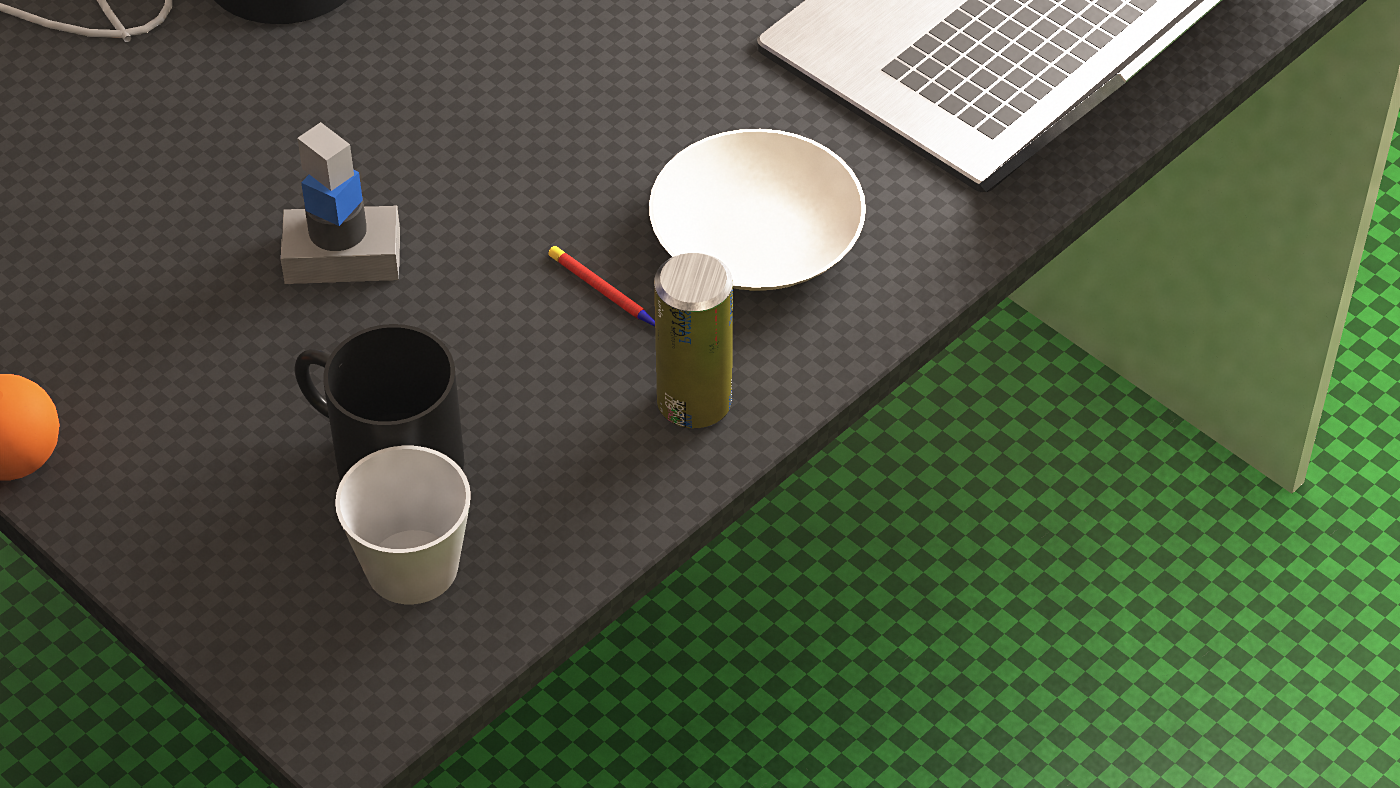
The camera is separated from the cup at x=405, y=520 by 2.0 m.
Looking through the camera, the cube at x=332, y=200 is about 2.1 m away.
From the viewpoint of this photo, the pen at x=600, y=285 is 2.1 m away.
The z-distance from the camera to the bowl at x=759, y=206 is 2.2 m.
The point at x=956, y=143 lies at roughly 2.2 m from the camera.
